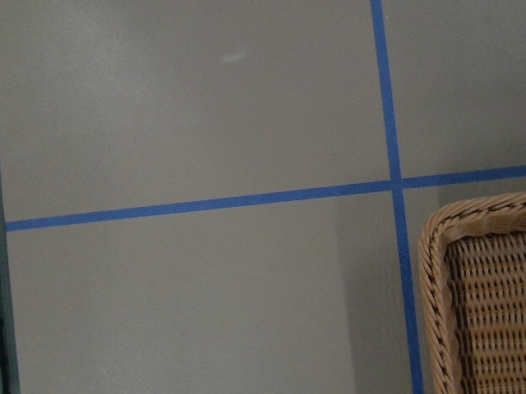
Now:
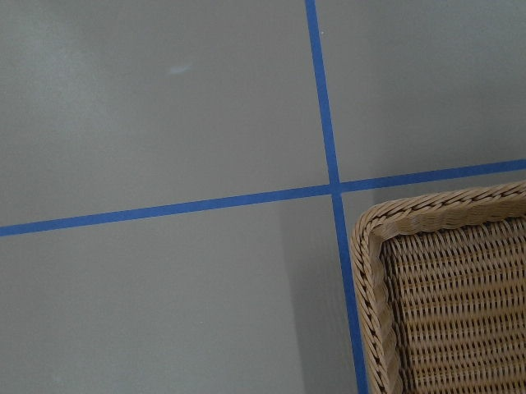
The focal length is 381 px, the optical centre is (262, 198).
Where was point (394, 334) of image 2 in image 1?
[457, 341]
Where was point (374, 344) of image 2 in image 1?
[440, 352]
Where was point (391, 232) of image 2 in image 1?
[460, 233]
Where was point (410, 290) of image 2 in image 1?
[476, 296]
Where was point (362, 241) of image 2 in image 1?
[432, 243]
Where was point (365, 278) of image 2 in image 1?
[433, 282]
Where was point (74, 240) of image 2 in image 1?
[124, 231]
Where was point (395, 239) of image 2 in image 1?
[462, 240]
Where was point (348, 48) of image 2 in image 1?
[413, 34]
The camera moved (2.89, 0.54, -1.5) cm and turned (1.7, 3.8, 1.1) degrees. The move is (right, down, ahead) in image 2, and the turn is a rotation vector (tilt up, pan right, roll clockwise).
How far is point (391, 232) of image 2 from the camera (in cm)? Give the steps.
Match in image 1: (460, 233)
Lens distortion: small
Without the rotation = (460, 233) rotated by (-1.7, -3.8, -1.1) degrees = (430, 240)
Shift in x = 430 − 391 = 39 px
Pixels from centre = 430 − 262 = 168 px
Depth = (focal length × move right − pixels from centre × move ahead) / shift = (381 × 2.89 − 168 × (-1.5)) / 39 = (1101.09 − (-252)) / 39 = 1353.09 / 39 = 34.7 cm
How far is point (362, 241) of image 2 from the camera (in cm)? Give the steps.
Match in image 1: (432, 243)
Lens distortion: small
Without the rotation = (432, 243) rotated by (-1.7, -3.8, -1.1) degrees = (404, 250)
Shift in x = 404 − 362 = 42 px
Pixels from centre = 404 − 262 = 142 px
Depth = (focal length × move right − pixels from centre × move ahead) / shift = (381 × 2.89 − 142 × (-1.5)) / 42 = (1101.09 − (-213)) / 42 = 1314.09 / 42 = 31.3 cm
